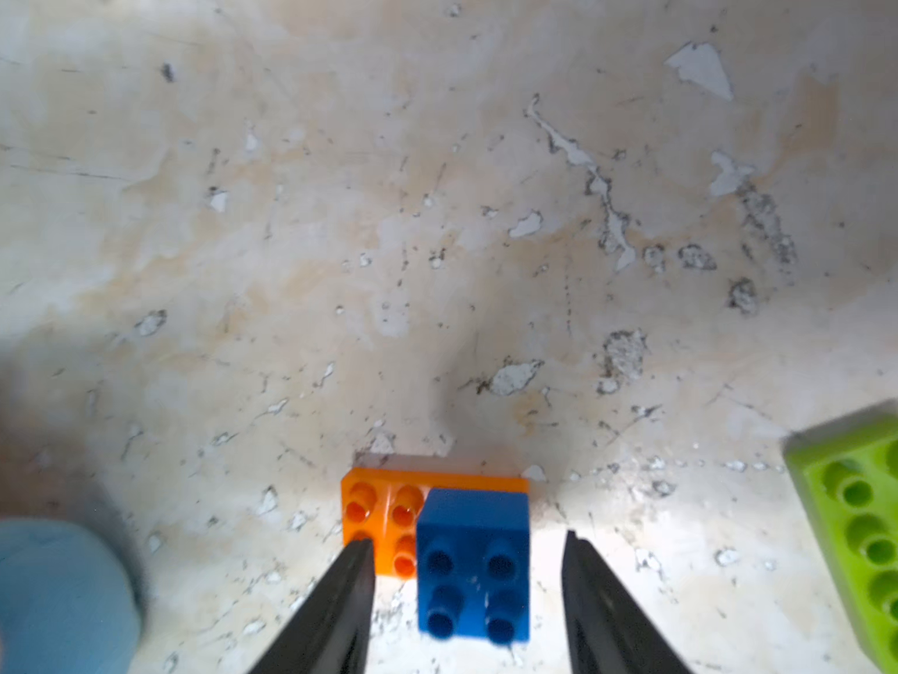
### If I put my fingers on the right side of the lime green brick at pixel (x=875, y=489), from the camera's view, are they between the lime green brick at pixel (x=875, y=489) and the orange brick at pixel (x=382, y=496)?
no

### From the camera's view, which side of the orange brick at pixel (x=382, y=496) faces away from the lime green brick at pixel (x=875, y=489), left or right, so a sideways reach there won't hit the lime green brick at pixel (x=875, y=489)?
left

